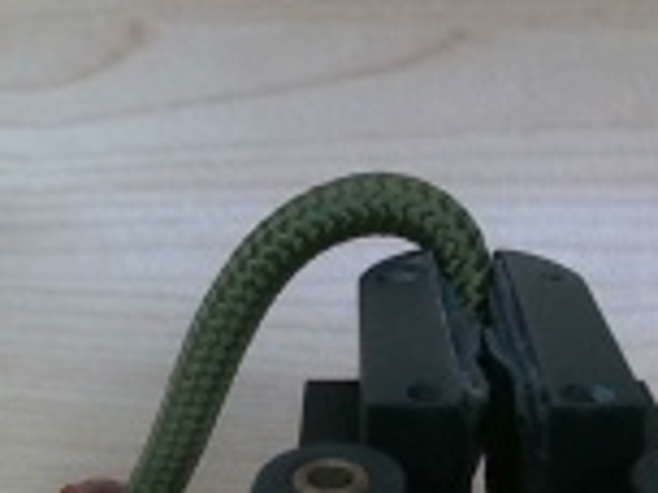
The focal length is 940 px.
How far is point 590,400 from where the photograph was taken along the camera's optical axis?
7.5 cm

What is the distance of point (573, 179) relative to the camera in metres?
0.181

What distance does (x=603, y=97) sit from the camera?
18.4cm

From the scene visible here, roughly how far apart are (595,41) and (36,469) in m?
0.137

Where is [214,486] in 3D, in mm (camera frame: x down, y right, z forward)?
(45, -21, 176)

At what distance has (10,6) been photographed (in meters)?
0.201

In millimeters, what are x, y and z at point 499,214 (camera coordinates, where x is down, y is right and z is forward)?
(-6, 34, 181)

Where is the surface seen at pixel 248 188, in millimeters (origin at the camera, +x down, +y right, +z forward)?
(-11, -15, 187)

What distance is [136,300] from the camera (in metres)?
0.185

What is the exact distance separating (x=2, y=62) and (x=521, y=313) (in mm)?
145

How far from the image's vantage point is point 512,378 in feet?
0.272

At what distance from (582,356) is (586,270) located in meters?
0.100

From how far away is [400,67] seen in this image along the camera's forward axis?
0.190 metres

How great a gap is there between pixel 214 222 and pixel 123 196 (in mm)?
19

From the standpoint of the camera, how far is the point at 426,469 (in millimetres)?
76

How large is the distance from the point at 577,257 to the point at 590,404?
107 mm

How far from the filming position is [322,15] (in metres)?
0.194
